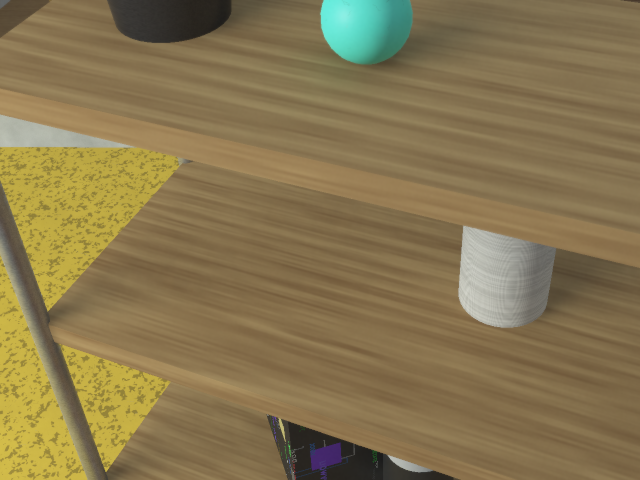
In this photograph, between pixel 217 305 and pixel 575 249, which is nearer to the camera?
pixel 575 249

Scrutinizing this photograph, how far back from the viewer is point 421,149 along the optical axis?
349 mm

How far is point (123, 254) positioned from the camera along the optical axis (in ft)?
1.82

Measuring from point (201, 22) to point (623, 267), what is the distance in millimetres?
281

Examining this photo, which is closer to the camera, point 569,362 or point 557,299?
point 569,362

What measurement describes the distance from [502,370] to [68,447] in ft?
1.75

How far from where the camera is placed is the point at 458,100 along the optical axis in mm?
373

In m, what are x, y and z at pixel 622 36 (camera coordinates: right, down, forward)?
(0.136, -0.092, 0.405)

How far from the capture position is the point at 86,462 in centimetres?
59.7

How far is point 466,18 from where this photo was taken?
42.5cm

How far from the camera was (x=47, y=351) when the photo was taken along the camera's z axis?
524 mm

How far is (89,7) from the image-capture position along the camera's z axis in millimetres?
453

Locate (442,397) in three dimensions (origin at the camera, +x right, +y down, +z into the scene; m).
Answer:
(0.063, 0.081, 0.461)

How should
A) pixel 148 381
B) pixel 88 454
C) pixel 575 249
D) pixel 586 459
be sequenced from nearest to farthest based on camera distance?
1. pixel 575 249
2. pixel 586 459
3. pixel 88 454
4. pixel 148 381

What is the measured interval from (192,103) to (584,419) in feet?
0.81

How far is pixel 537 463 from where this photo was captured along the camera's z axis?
0.43m

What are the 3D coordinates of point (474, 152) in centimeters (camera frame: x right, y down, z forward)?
(5.9, -3.4, 34.6)

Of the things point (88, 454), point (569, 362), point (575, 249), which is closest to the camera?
point (575, 249)

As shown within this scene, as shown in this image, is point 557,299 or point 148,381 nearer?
point 557,299

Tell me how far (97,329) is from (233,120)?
194 mm

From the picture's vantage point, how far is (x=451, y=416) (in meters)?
0.45

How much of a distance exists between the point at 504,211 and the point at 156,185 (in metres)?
0.89

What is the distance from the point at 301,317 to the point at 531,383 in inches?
5.16
